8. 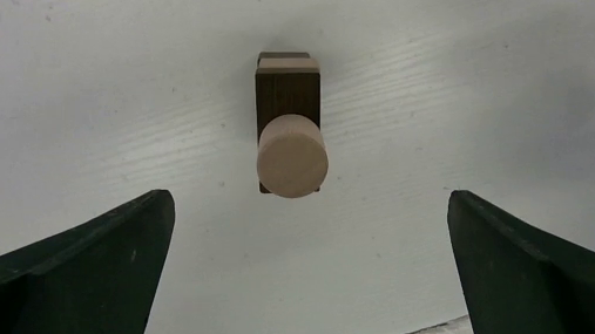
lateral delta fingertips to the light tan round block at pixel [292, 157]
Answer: Left: 0.007 meters
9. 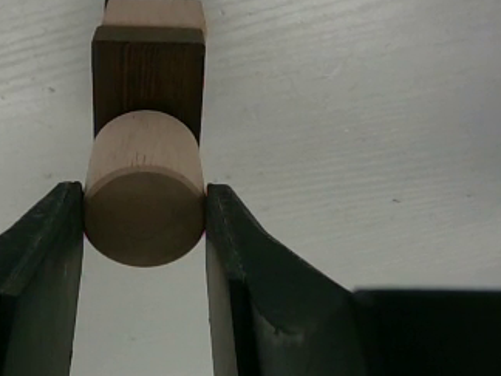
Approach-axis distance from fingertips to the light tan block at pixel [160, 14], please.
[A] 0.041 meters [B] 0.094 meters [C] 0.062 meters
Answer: [C]
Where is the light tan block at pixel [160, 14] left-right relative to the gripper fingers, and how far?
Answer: Right: 0.005 meters
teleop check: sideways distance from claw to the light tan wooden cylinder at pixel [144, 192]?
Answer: Right: 0.002 meters
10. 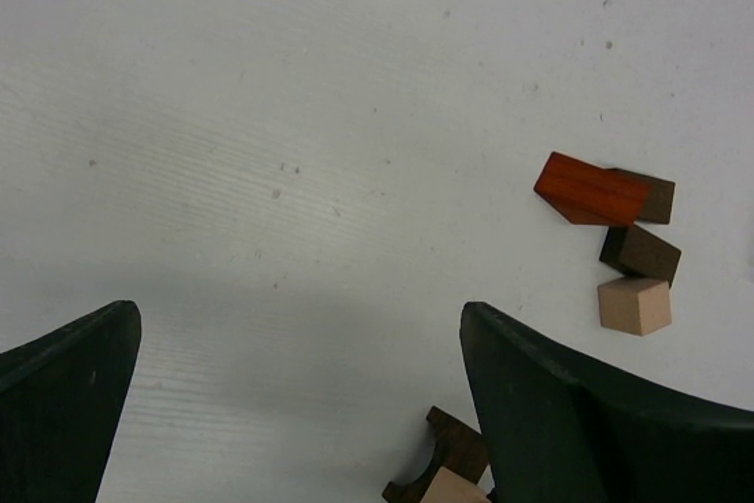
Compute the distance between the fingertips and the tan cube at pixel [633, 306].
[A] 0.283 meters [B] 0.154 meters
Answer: [A]
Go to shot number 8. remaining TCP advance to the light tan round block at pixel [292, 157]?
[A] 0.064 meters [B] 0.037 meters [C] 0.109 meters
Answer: [B]
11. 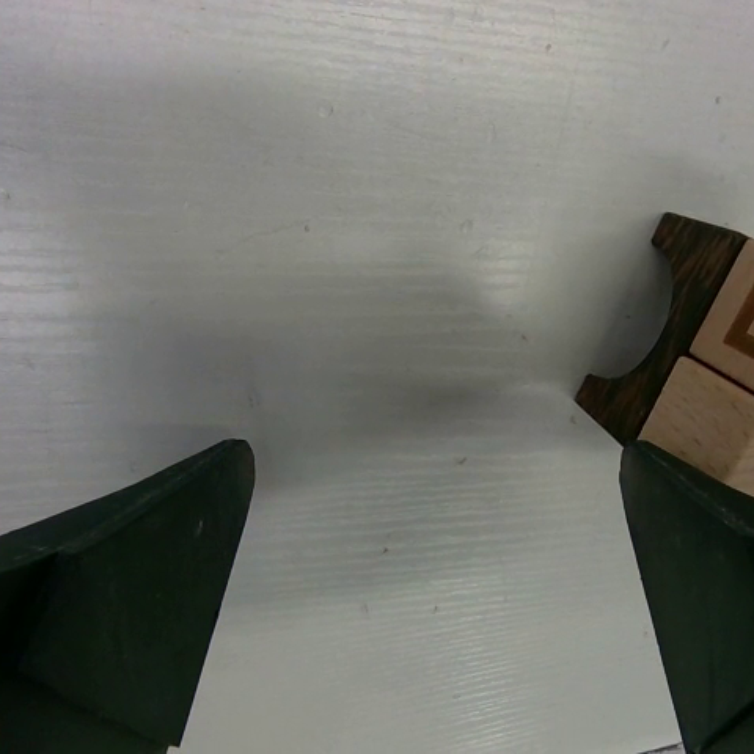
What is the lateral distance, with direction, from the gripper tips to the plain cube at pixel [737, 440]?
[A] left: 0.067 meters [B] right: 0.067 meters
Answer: [B]
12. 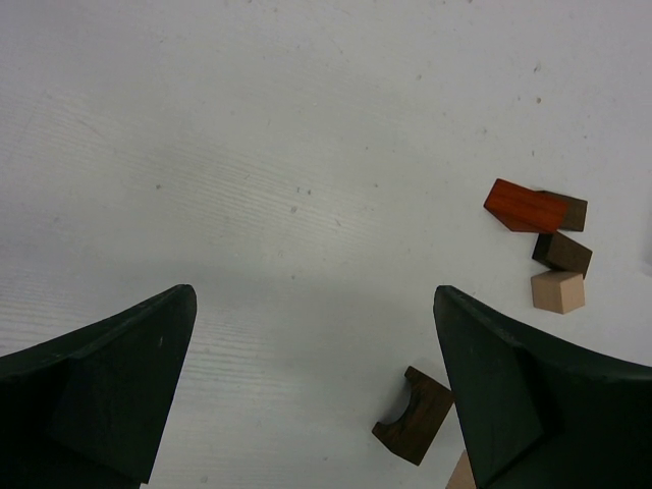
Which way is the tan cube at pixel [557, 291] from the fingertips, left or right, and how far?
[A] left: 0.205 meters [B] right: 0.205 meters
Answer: [B]
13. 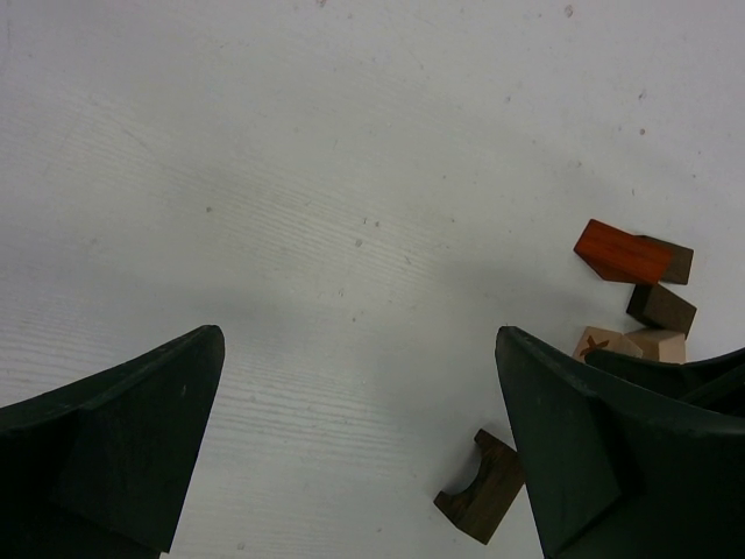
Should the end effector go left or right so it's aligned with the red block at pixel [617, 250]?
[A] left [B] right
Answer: [B]
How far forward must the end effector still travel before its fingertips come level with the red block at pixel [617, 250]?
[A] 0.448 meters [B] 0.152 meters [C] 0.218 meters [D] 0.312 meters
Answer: [B]
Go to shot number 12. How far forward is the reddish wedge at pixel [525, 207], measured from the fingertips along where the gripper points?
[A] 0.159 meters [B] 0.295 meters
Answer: [A]
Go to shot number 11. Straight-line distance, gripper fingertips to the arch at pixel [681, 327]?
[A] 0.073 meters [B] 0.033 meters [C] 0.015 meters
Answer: [A]
